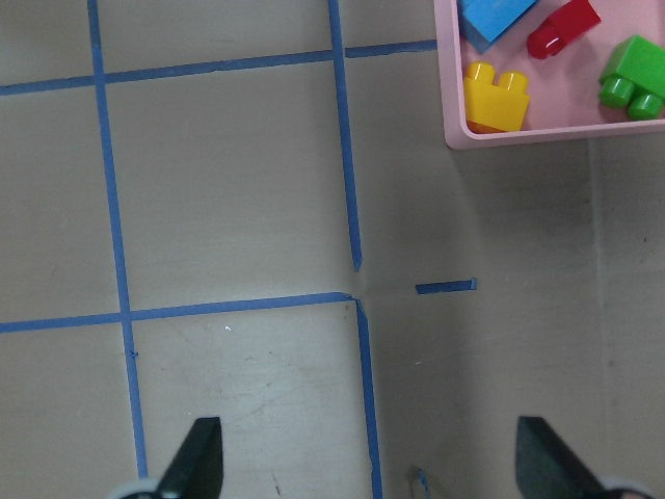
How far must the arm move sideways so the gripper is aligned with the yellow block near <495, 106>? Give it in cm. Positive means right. 13.1
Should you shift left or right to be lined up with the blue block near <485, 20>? right
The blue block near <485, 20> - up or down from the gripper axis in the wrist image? up
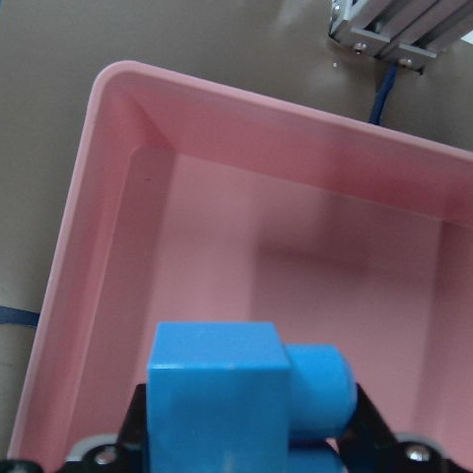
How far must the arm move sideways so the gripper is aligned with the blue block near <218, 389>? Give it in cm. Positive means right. -1.2
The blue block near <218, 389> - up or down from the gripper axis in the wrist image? up
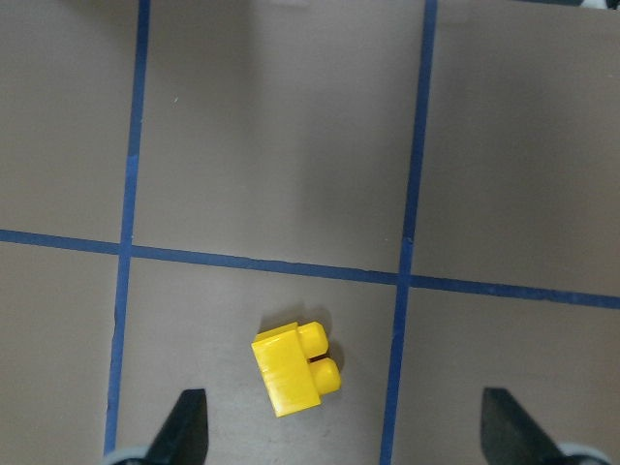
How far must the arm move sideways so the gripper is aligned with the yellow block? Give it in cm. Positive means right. -2.7
